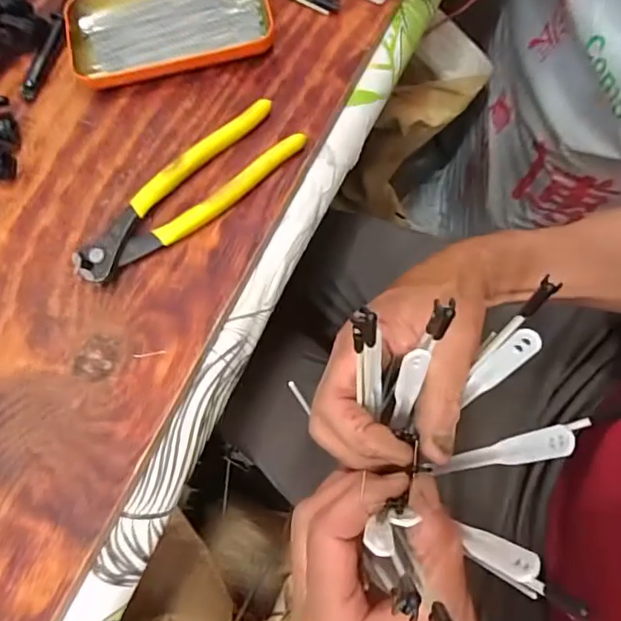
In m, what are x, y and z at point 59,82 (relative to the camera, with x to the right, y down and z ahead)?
(-0.187, -0.170, 0.375)

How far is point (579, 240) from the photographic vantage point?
0.31 m

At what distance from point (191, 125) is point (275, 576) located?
0.71m

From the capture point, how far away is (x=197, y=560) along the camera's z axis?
2.121 ft

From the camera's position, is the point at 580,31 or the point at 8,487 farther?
the point at 580,31

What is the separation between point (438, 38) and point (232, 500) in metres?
0.78

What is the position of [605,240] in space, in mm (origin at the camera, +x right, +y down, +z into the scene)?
(184, -44, 315)

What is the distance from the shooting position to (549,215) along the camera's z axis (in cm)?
67.9

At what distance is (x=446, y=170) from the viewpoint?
109.2 cm

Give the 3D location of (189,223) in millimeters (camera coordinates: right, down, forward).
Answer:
(-79, -56, 327)

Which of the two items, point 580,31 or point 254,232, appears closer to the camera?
point 254,232

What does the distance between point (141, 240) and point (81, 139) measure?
9.8 centimetres

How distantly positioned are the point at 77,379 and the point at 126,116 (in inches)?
7.39

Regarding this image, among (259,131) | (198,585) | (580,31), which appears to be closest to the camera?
(259,131)

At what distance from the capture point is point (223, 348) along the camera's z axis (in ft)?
1.09

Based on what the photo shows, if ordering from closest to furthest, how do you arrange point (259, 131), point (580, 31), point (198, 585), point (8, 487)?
point (8, 487)
point (259, 131)
point (580, 31)
point (198, 585)

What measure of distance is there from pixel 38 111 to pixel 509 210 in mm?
588

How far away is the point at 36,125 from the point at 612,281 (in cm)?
41.3

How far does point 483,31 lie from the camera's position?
926 mm

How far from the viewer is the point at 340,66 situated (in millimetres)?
364

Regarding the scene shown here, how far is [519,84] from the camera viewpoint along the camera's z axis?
655 mm

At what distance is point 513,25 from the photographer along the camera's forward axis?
2.155 ft

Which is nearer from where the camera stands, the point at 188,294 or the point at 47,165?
the point at 188,294
